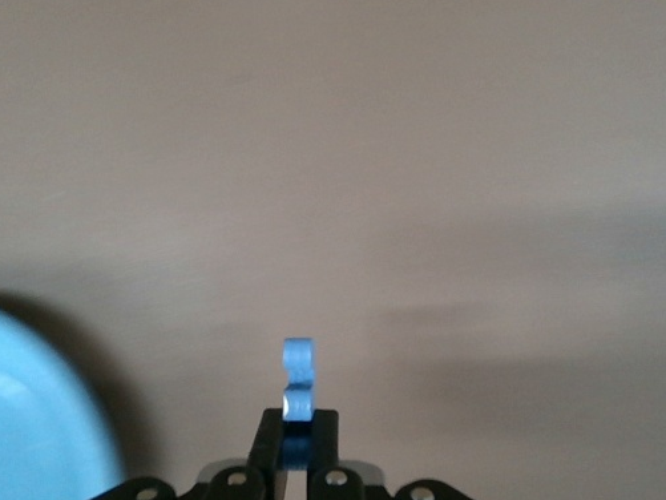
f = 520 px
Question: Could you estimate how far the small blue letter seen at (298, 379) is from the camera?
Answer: 157 mm

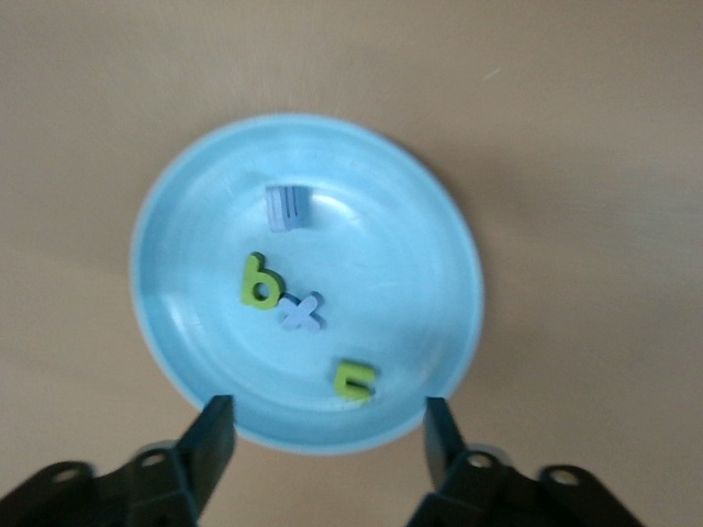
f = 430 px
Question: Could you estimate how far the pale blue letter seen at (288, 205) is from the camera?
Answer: 235 mm

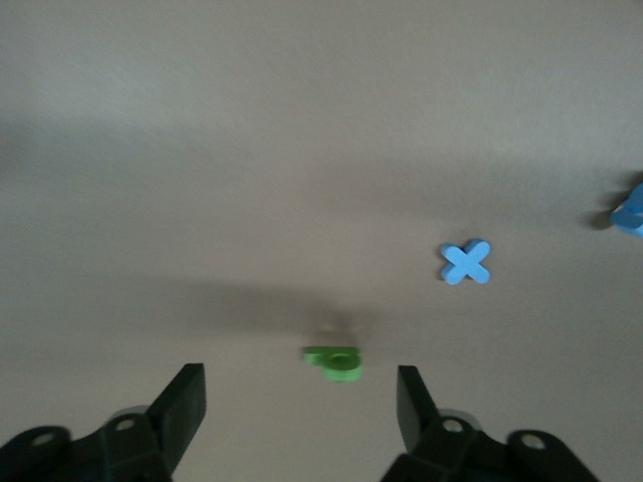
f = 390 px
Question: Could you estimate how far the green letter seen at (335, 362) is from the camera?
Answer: 224 mm

